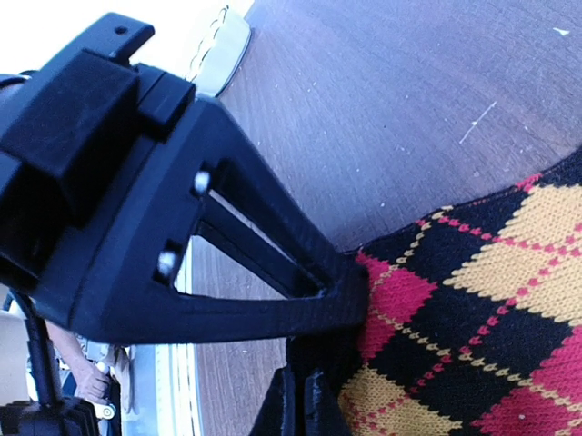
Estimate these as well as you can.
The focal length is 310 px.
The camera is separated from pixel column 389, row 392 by 7.1cm.
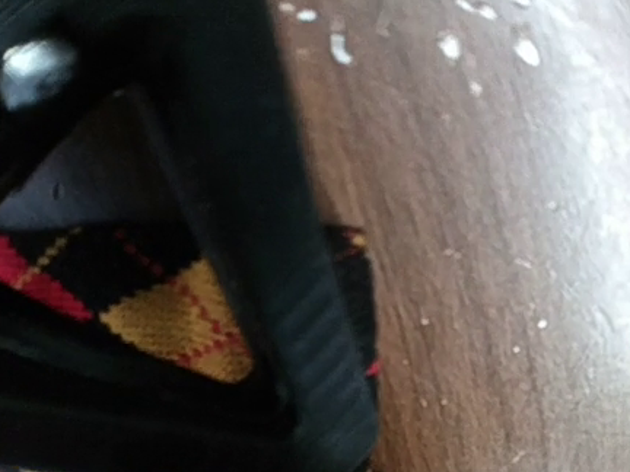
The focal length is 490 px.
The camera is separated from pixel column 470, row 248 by 8.1cm.
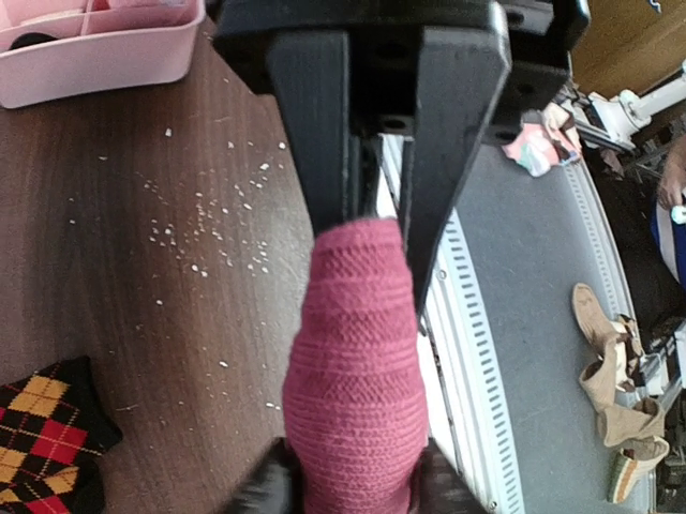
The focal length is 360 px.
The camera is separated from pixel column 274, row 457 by 7.8cm.
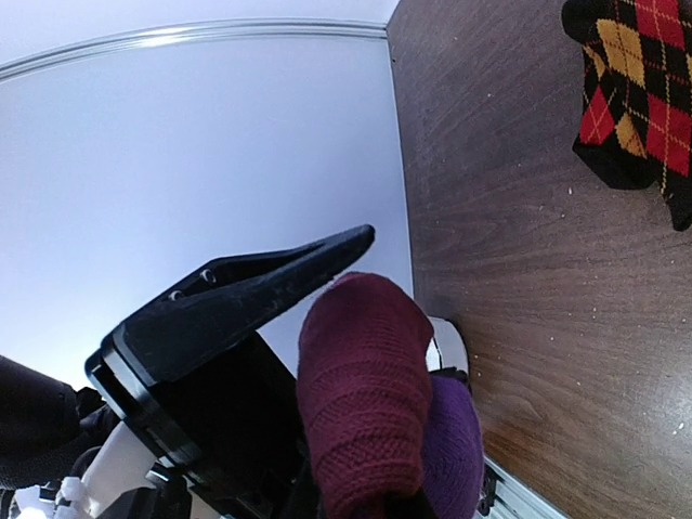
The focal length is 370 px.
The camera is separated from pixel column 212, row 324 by 9.3cm.
